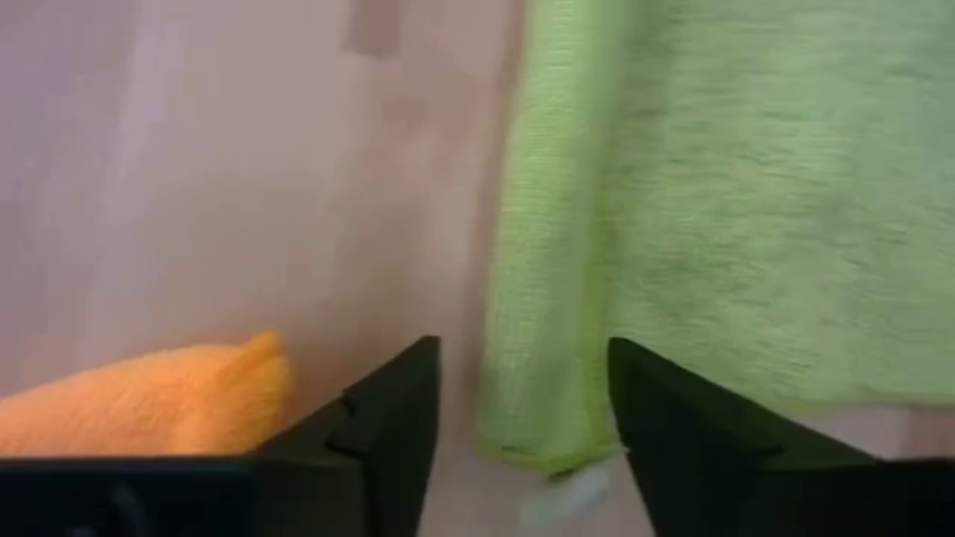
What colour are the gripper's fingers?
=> Black
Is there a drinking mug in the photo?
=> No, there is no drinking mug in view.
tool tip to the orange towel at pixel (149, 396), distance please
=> 75mm
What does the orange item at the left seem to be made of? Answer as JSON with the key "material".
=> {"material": "fabric"}
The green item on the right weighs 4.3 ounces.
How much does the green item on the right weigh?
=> The green item on the right weighs 4.3 ounces.
